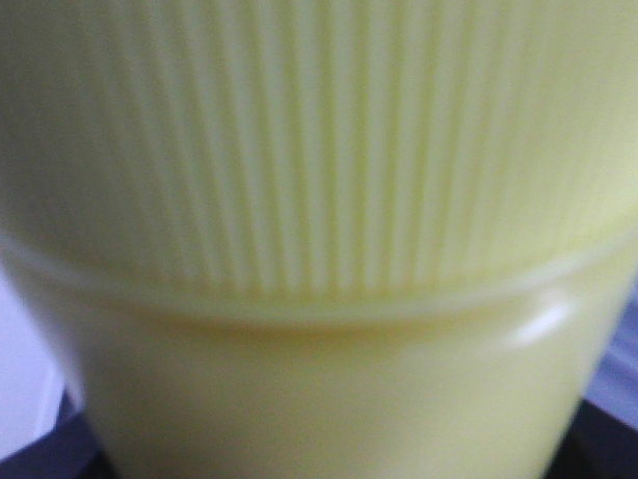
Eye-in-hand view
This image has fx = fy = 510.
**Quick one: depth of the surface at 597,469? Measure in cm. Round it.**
6 cm.

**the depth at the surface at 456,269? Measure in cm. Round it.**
About 9 cm.

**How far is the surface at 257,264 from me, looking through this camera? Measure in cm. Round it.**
7 cm, roughly.

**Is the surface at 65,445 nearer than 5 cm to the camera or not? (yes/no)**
No

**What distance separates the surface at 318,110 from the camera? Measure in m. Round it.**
Roughly 0.07 m from the viewpoint.

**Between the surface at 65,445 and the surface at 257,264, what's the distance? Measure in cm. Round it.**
About 3 cm, straight-line.

